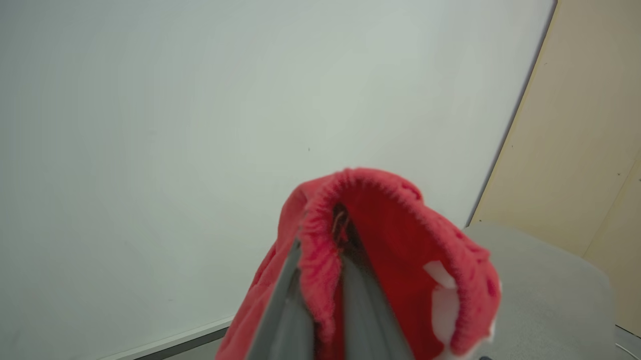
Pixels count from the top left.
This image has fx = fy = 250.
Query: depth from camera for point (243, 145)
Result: Somewhere near 56.6 cm.
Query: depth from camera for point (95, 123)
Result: Somewhere near 39.5 cm.
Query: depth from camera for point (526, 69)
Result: Somewhere near 115.2 cm.
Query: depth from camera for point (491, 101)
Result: Somewhere near 113.9 cm.
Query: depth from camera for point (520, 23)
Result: Somewhere near 102.1 cm.
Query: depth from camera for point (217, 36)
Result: Somewhere near 45.6 cm.
